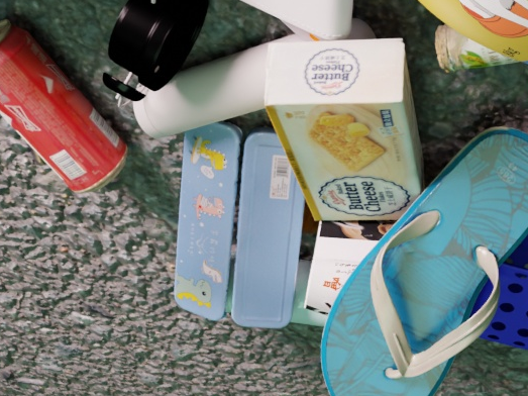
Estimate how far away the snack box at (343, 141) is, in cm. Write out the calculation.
Edges: (343, 40), (343, 221)
Physical span across the line of sight ≈ 14.8 cm
Apparent span = 221 - 40 = 181 px
Focal length ≈ 930 px
Distance from the camera = focal length × physical span / apparent span = 930 × 14.8 / 181 = 76.0 cm
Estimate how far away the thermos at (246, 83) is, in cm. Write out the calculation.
Edges: (135, 118), (375, 37)
Physical span across the line of sight ≈ 21.6 cm
Apparent span = √((375 - 135)² + (118 - 37)²) = 253 px
Distance from the camera = focal length × physical span / apparent span = 930 × 21.6 / 253 = 79.4 cm
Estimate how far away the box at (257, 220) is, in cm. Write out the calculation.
Edges: (255, 132), (240, 325)
Physical span across the line of sight ≈ 18.4 cm
Apparent span = √((255 - 240)² + (325 - 132)²) = 194 px
Distance from the camera = focal length × physical span / apparent span = 930 × 18.4 / 194 = 88.2 cm
